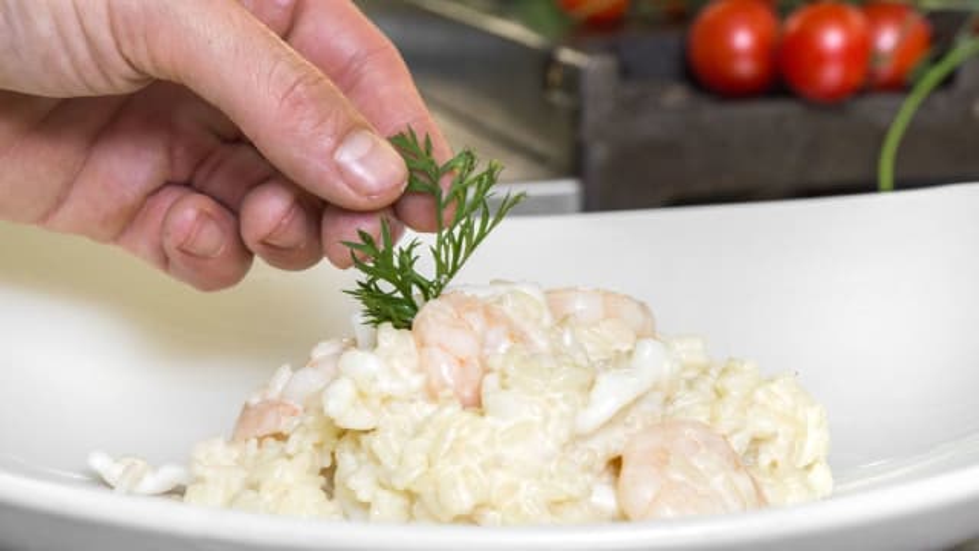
Q: Could you tell me how far apart the green herb garnish located at (x=450, y=239) and the risotto located at (x=507, y=424) really are?
A: 4.4 centimeters
B: 10.1 centimeters
C: 6.6 centimeters
A: C: 6.6 centimeters
Q: Is pixel (x=162, y=299) more remote from the camera than the green herb garnish located at (x=450, y=239)?
A: Yes
B: No
A: A: Yes
Q: Guess how far pixel (x=975, y=415) is from the lens.
A: 36.8 centimeters
B: 58.2 centimeters
A: B: 58.2 centimeters
Q: Compute the depth of the risotto located at (x=507, y=424) in camera coordinates.
A: 30.4 centimeters
B: 49.4 centimeters
C: 80.6 centimeters
D: 18.6 centimeters
A: B: 49.4 centimeters
